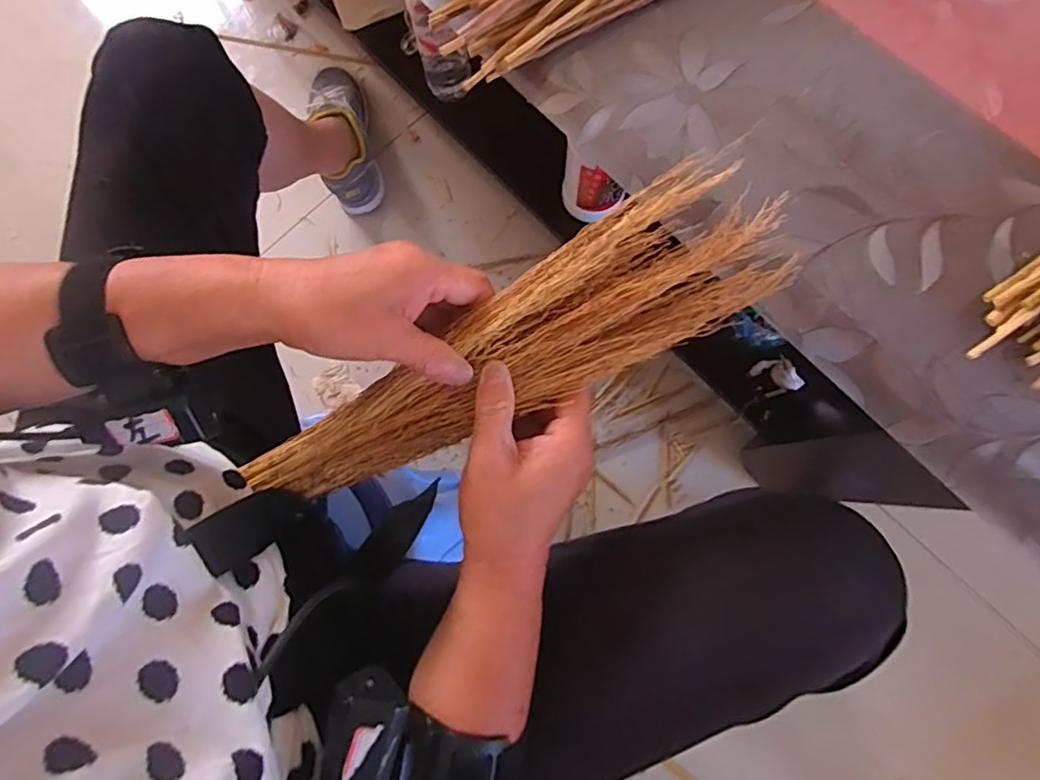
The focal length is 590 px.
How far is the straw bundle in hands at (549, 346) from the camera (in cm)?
33.4
